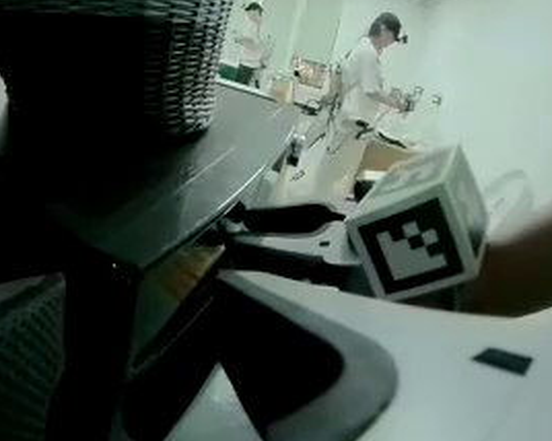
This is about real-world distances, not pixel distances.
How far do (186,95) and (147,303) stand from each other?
0.24m

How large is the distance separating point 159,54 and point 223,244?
0.658 ft

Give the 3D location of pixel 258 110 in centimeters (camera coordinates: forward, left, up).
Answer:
(56.3, 2.4, 19.9)

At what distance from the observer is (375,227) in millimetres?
221

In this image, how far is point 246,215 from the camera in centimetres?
33.6

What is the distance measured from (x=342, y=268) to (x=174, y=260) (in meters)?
0.12

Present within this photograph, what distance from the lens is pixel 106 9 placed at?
20.0 centimetres

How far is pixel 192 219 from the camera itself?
0.24 m

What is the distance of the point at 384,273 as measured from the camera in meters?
0.23

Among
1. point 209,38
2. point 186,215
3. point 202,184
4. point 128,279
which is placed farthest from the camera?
point 209,38

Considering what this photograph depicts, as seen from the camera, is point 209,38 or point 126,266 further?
point 209,38

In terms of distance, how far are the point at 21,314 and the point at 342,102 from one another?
8.251ft

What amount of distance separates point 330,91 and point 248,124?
2199 millimetres

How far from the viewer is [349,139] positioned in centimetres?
250.1

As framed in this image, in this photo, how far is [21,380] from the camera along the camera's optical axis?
6.4 centimetres

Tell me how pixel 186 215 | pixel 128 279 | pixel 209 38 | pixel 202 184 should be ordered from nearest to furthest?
pixel 128 279, pixel 186 215, pixel 202 184, pixel 209 38

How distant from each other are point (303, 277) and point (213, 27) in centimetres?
28.4

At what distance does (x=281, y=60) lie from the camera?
4.98m

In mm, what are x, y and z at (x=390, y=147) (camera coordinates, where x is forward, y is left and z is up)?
(2790, -1001, 574)

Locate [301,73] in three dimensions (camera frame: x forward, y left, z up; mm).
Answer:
(4982, -554, 2361)

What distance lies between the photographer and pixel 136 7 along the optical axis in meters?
0.21
